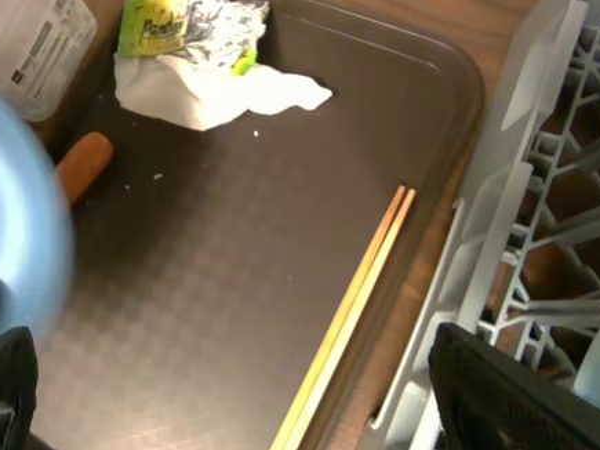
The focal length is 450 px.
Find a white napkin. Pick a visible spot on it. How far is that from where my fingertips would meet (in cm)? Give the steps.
Where the fingertips would meet: pixel (237, 365), depth ≈ 9.5 cm
White napkin: pixel (197, 100), depth ≈ 35.1 cm
Ahead = object depth − fingertip depth = 35.1 − 9.5 = 25.6 cm
Right of the fingertips ≈ -3.2 cm
Down from the fingertips ≈ -11.3 cm
Distance = √(ahead² + right² + down²) = √(25.6² + (-3.2)² + (-11.3)²) = 28.2 cm
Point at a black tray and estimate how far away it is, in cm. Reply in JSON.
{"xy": [222, 243], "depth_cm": 33.4}
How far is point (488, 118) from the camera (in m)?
0.305
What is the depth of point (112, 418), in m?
0.318
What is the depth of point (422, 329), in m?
0.257
